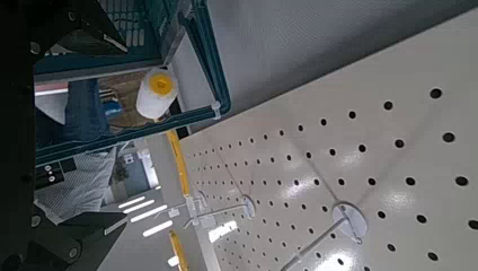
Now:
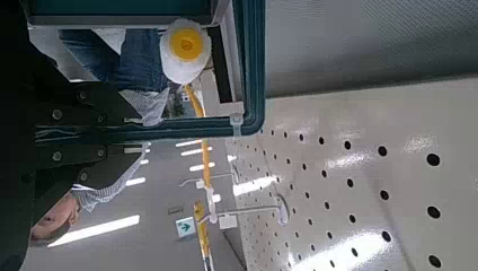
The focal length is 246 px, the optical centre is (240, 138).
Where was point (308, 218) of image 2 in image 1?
[269, 201]
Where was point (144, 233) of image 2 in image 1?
out of view
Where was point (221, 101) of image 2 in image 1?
[180, 137]
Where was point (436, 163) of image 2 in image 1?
[325, 123]
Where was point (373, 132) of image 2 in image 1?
[293, 119]
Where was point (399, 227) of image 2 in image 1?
[321, 171]
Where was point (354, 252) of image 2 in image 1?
[303, 207]
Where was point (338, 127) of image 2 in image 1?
[273, 123]
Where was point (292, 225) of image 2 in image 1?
[259, 215]
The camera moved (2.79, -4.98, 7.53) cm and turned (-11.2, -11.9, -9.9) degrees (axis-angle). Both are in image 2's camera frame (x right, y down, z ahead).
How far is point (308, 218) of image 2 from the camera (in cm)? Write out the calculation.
Match in image 1: (269, 201)
Lens distortion: small
Without the rotation = (269, 201) rotated by (11.2, 11.9, 9.9) degrees = (313, 162)
Parallax in y = 162 − 218 = -56 px
Pixels from centre = 162 − 138 = 24 px
Depth = (focal length × move down − pixels from centre × move ahead) / parallax = (246 × (-4.98) − 24 × 7.53) / (-56) = (-1225.08 − 180.72) / (-56) = -1405.8 / (-56) = 25.1 cm
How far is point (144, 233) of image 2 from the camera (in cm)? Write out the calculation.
Match in image 1: out of view, so can't triangulate
Depth ≈ 331.5 cm
